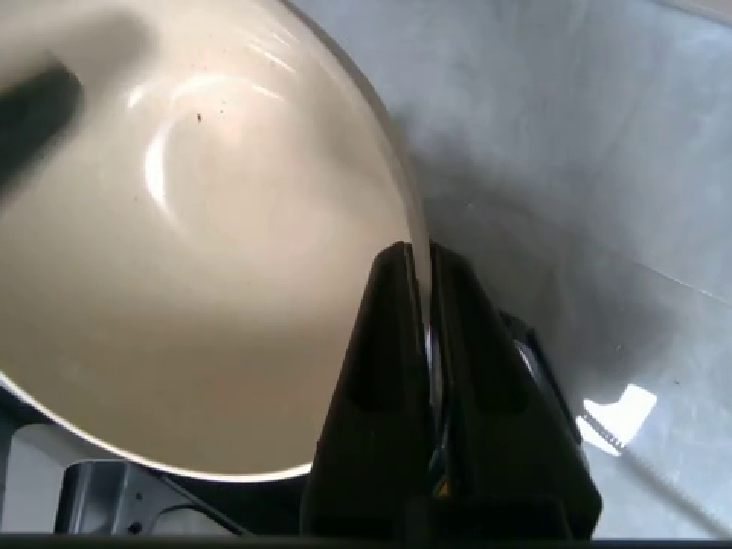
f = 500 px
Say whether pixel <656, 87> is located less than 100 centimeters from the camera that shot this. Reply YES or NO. YES
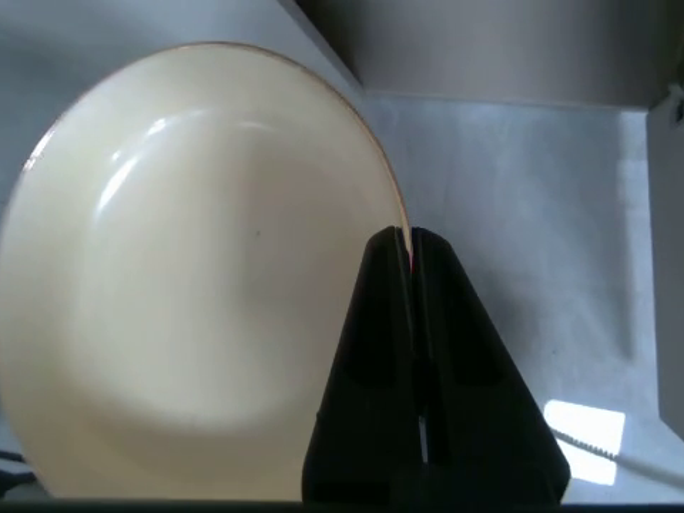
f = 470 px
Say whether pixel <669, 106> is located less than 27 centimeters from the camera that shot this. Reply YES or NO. NO
